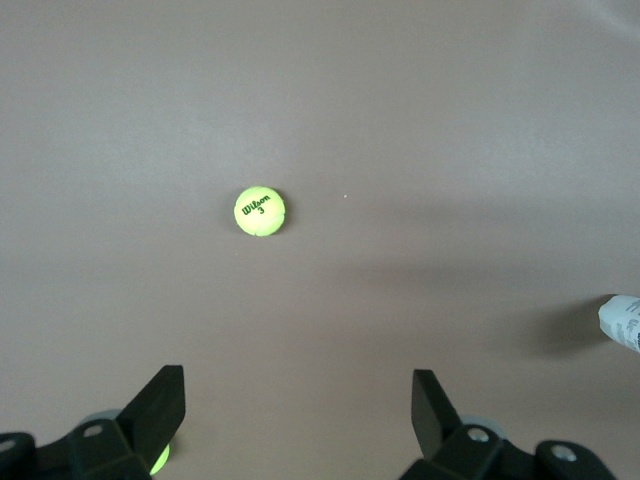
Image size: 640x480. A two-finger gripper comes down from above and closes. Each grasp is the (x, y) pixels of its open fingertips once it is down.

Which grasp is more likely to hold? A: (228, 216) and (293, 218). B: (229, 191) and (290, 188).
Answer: A

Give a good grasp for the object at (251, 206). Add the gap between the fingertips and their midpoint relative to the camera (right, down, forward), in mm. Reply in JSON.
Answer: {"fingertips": [[245, 182], [276, 238]], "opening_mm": 89, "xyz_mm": [-87, -46, 541]}

